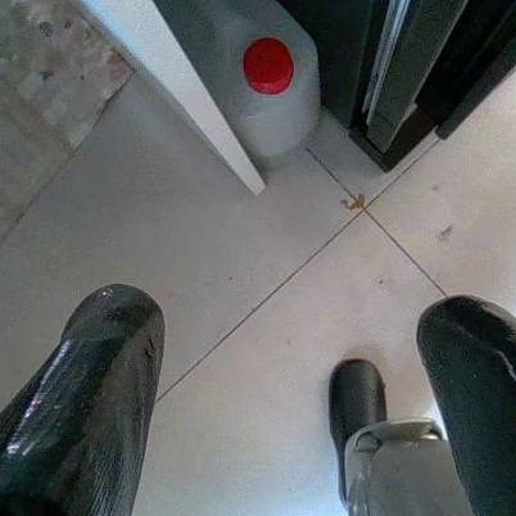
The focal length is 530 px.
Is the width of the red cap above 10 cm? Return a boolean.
False
